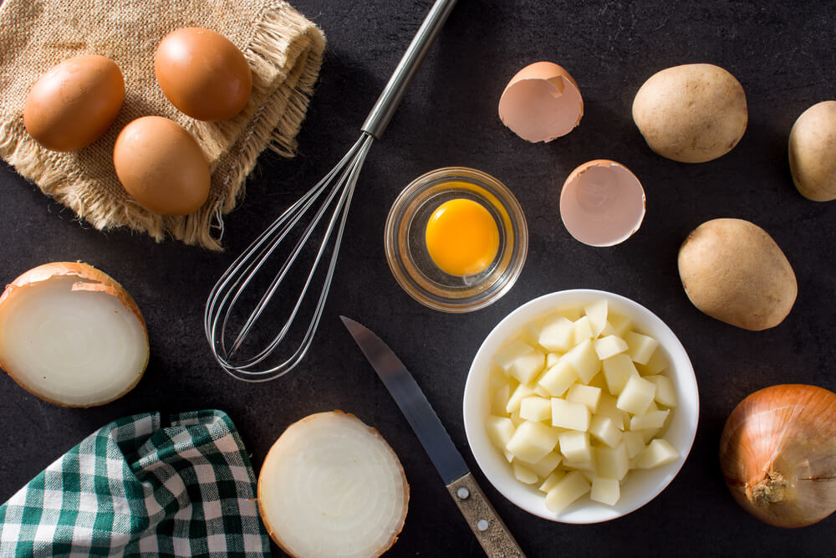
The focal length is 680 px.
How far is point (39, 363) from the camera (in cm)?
37.6
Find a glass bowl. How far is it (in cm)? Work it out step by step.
Position in the image: (416, 250)
Edge pixels: (440, 168), (468, 310)
Span in pixels = sqrt((468 - 440)^2 + (310 - 168)^2) = 145 px
Actual span ≈ 8.6 cm
Depth = focal length * actual span / span in pixels = 680 * 8.6 / 145 = 40.3 cm
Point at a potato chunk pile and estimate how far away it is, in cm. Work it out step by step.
Position in the image: (581, 405)
Edge pixels: (561, 510), (599, 301)
Span in pixels = sqrt((599 - 561)^2 + (510 - 301)^2) = 212 px
Actual span ≈ 11.3 cm
Depth = focal length * actual span / span in pixels = 680 * 11.3 / 212 = 36.2 cm
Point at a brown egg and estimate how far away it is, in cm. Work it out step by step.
Position in the image: (74, 102)
Edge pixels: (33, 137), (118, 66)
Span in pixels = sqrt((118 - 33)^2 + (137 - 66)^2) = 111 px
Actual span ≈ 5.6 cm
Depth = focal length * actual span / span in pixels = 680 * 5.6 / 111 = 34.3 cm
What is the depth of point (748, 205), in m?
0.40
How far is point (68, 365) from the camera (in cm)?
37.9
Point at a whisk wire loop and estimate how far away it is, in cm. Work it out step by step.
Position in the image: (262, 254)
Edge pixels: (224, 368), (368, 134)
Span in pixels = sqrt((368 - 224)^2 + (368 - 134)^2) = 275 px
Actual span ≈ 16.1 cm
Depth = focal length * actual span / span in pixels = 680 * 16.1 / 275 = 39.8 cm
